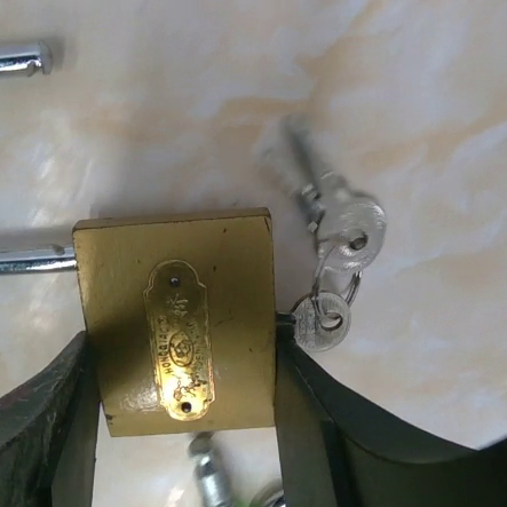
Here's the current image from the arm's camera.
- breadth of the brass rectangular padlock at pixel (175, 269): 4.9 cm.
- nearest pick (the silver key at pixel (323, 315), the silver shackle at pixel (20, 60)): The silver shackle.
